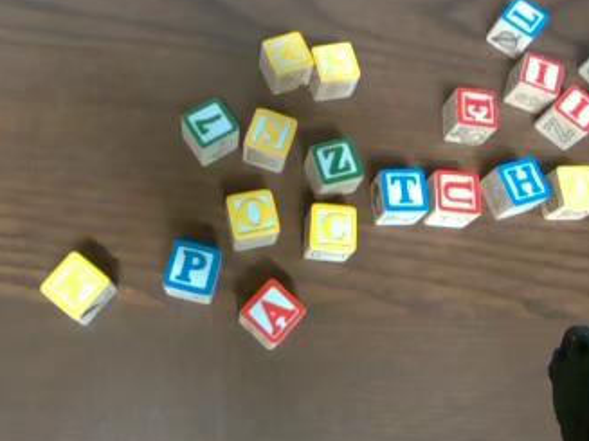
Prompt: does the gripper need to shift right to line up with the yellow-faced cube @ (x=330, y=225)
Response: yes

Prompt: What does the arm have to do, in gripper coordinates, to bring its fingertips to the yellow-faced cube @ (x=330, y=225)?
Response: 4.5 cm to the right, 13.5 cm down and 24.6 cm forward

